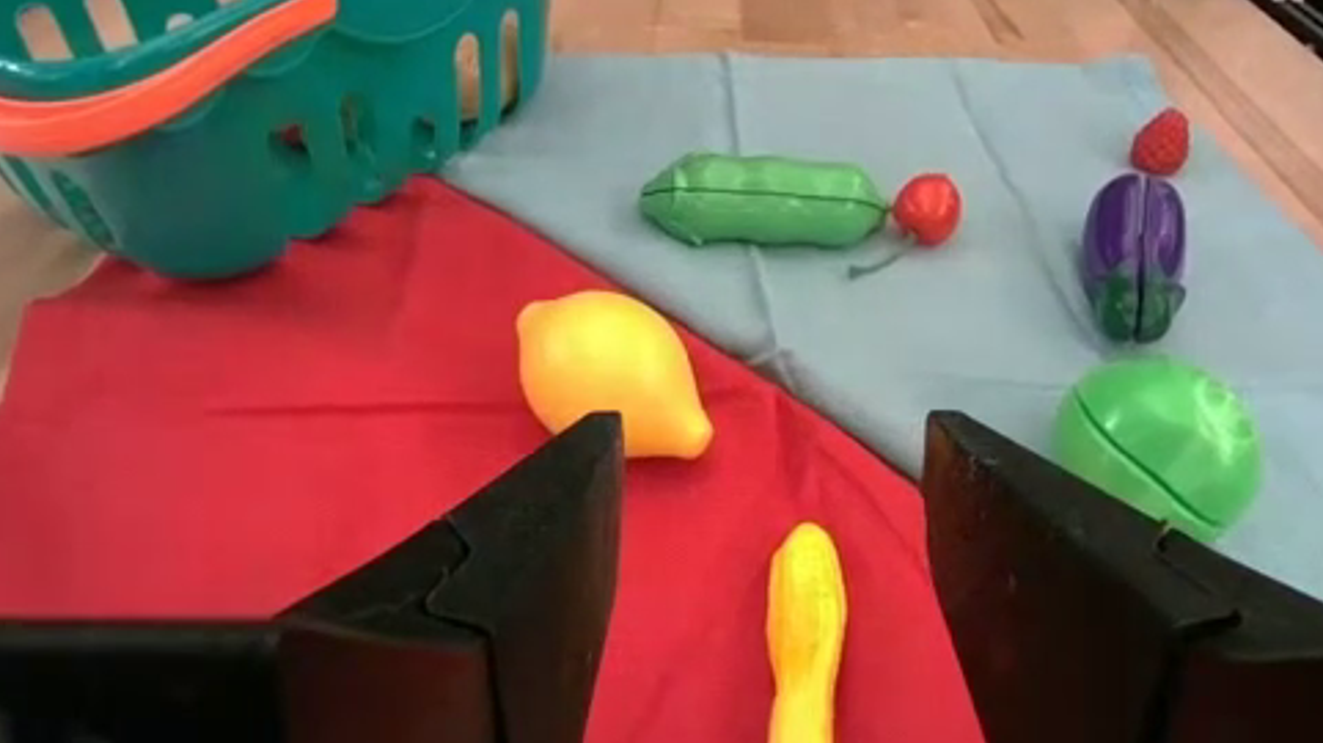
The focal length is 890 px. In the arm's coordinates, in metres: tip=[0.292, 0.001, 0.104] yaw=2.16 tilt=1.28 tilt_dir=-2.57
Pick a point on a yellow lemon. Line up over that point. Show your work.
Yellow lemon: at (609, 370)
Spot straight below the gripper: below the picture
Gap right in the picture ≈ -0.030 m
Gap up in the picture ≈ 0.098 m
Picture right, in the arm's axes = (cos(yaw), sin(yaw)) = (cos(2.16), sin(2.16)) = (-0.556, 0.831)
Picture up, in the arm's axes = (-sin(yaw), cos(yaw)) = (-0.831, -0.556)
Move = gap right · picture right + gap up · picture up = -0.030 · (-0.556, 0.831) + 0.098 · (-0.831, -0.556) = (-0.065, -0.079) m
Goal = tip + move = (0.292, 0.001) + (-0.065, -0.079) = (0.227, -0.078) m
Length of the move = √((-0.065)² + (-0.079)²) = 0.102 m
Lined up before the move (within 0.02 m)? 0.102 ≥ 0.02, so no
